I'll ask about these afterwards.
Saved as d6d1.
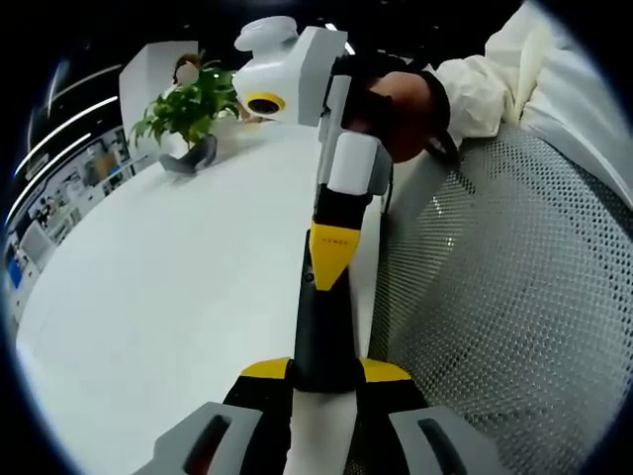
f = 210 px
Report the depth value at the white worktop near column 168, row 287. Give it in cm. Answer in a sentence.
The white worktop near column 168, row 287 sits 16.7 cm from the camera.
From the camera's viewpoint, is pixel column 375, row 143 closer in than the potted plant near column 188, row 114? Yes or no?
yes
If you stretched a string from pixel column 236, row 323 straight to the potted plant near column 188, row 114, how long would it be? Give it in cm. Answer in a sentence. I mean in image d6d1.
The direct distance between pixel column 236, row 323 and the potted plant near column 188, row 114 works out to 57.1 cm.
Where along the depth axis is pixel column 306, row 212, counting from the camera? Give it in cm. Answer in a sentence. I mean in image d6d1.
Measured from the camera, pixel column 306, row 212 is 25.7 cm away.
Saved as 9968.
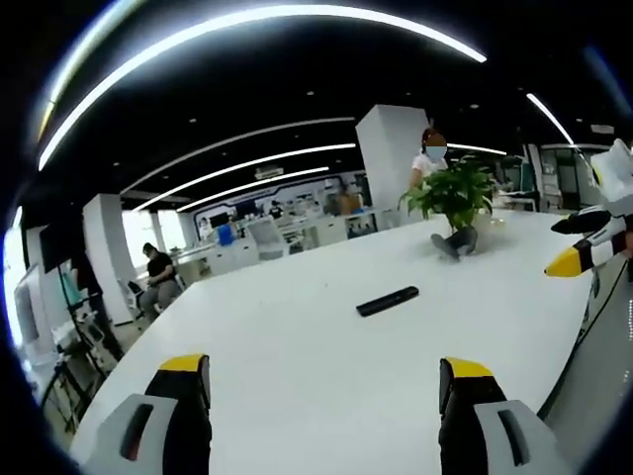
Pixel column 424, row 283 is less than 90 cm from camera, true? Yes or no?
yes
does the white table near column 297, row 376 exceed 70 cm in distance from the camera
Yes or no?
no
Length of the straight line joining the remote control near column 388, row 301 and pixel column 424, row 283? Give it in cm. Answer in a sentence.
The 3D distance between the remote control near column 388, row 301 and pixel column 424, row 283 comes to 12.4 cm.
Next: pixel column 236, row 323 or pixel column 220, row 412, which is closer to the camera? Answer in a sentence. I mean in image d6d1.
From the camera's viewpoint, the closer of pixel column 236, row 323 and pixel column 220, row 412 is pixel column 220, row 412.
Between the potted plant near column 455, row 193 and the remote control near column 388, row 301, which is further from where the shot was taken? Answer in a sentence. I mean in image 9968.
Between the remote control near column 388, row 301 and the potted plant near column 455, row 193, the one lying at greater depth is the potted plant.
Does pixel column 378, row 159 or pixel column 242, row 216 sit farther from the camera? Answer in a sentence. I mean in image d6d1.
Of pixel column 378, row 159 and pixel column 242, row 216, the one farther from the camera is pixel column 242, row 216.
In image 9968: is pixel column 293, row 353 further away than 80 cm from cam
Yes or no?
no
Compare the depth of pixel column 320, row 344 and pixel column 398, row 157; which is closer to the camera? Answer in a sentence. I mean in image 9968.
Of the two, pixel column 320, row 344 and pixel column 398, row 157, the one nearest the camera is pixel column 320, row 344.
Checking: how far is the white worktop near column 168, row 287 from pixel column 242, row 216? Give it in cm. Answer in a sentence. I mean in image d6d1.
From the white worktop near column 168, row 287 to pixel column 242, row 216 it is 13.3 cm.
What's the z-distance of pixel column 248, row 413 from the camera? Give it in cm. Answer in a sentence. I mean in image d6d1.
Pixel column 248, row 413 lies at roughly 5.2 cm from the camera.
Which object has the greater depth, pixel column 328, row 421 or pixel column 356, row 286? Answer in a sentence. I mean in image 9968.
Given pixel column 328, row 421 and pixel column 356, row 286, the farther one from the lens is pixel column 356, row 286.
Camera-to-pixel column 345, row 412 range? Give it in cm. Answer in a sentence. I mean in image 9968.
In camera coordinates, pixel column 345, row 412 has a depth of 20.3 cm.
